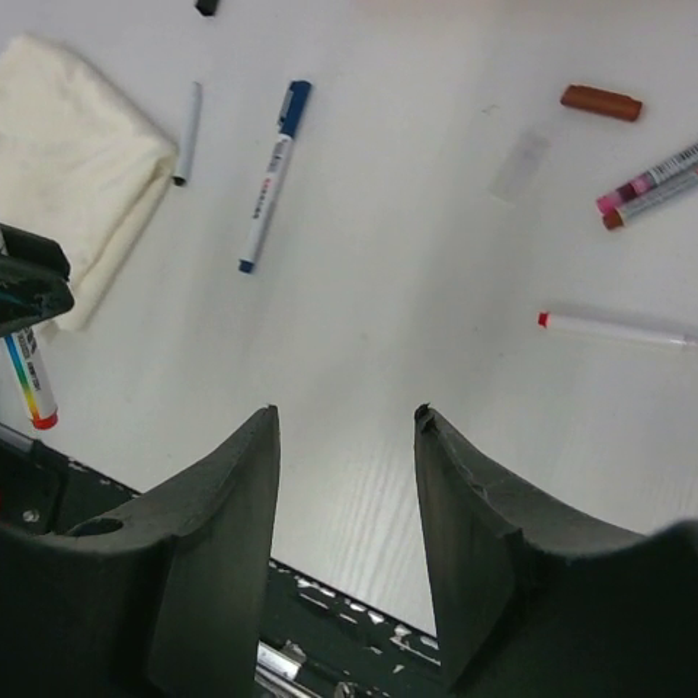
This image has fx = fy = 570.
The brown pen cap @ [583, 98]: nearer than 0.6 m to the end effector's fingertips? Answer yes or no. Yes.
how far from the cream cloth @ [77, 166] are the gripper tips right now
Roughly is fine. 17 in.
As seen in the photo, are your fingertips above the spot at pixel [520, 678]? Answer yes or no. Yes.
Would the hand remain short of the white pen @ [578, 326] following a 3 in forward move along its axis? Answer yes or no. Yes.
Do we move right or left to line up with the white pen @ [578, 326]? Right.
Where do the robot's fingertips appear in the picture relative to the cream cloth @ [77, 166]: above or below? Below.
